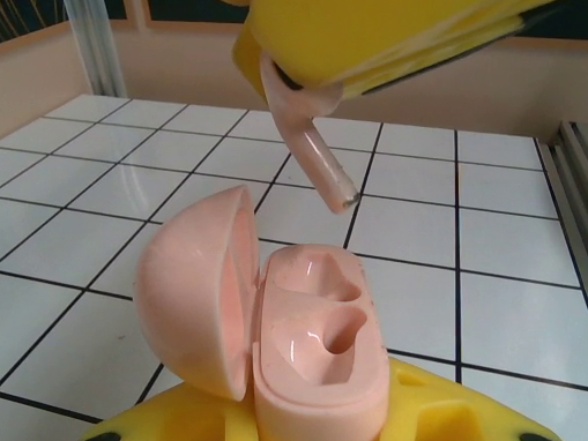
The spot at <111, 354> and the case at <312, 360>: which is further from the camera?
My answer is the spot at <111, 354>.

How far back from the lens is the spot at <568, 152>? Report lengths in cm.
I'd say 57.6 cm.

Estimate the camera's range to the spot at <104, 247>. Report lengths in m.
Around 0.430 m.

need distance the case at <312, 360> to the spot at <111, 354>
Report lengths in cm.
About 29.9 cm apart.

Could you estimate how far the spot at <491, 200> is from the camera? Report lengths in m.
The depth is 0.476 m.

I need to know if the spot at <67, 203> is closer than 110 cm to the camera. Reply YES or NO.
YES

